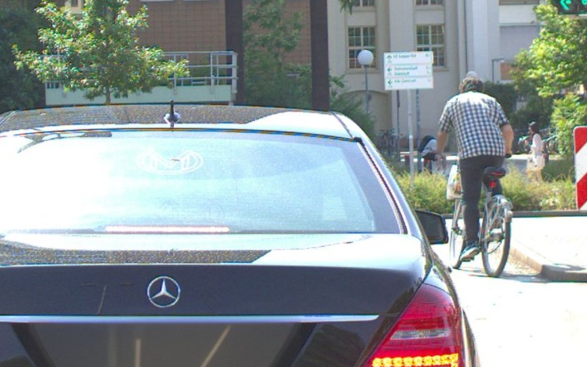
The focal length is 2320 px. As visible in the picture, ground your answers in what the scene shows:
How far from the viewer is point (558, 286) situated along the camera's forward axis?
794 inches

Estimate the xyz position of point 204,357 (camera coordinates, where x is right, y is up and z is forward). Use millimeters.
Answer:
(-234, -455, 6087)

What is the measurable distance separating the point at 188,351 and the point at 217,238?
1.79 feet

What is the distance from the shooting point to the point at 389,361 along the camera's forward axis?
6.08 meters

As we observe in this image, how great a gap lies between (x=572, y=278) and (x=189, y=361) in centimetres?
1490

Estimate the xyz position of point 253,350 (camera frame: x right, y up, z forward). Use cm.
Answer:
(-11, -43, 608)

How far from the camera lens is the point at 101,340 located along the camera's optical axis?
19.9 ft

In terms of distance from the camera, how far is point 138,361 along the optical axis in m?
6.02

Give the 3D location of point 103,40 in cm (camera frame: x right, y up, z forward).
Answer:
(-395, 294, 4798)

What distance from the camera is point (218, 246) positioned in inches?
253

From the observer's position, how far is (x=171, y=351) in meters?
6.03

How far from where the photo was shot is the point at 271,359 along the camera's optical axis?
6.09 m

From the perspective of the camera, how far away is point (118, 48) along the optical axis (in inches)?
1894

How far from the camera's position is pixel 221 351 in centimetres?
603

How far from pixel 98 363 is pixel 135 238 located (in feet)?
1.56

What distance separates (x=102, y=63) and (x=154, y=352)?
43233 millimetres

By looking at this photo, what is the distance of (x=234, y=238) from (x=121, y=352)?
58 centimetres
